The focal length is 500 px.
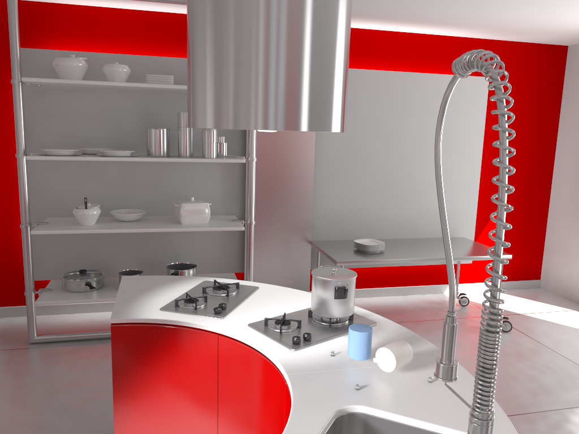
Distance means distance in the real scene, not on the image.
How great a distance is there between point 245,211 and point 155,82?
129cm

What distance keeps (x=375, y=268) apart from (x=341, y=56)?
11.4 feet

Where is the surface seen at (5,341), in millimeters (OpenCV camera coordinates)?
(-2171, 950, 3839)

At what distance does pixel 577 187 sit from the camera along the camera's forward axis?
5088 mm

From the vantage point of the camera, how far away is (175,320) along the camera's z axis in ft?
6.69

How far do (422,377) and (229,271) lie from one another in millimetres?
2959

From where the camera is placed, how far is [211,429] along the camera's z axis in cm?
206

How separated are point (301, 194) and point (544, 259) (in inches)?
119

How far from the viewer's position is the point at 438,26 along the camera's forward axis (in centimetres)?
446

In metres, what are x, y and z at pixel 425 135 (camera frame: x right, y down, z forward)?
(1.26, -0.76, 4.64)

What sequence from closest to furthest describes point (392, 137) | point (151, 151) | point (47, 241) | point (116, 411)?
point (116, 411) < point (151, 151) < point (47, 241) < point (392, 137)

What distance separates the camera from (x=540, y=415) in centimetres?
303

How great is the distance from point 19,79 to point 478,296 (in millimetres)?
4591

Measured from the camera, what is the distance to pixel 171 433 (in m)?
2.13

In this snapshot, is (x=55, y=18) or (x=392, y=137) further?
(x=392, y=137)

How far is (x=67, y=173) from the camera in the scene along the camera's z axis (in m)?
3.96

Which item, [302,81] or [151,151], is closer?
[302,81]

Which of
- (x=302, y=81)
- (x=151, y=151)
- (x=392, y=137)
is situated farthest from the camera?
(x=392, y=137)

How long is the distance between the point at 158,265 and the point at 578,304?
4146mm

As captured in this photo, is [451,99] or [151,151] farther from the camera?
[451,99]

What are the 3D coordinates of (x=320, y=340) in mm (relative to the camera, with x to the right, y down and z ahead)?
(115, 460, 1868)

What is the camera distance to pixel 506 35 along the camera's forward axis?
4.77 meters

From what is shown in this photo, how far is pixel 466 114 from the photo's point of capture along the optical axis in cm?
471
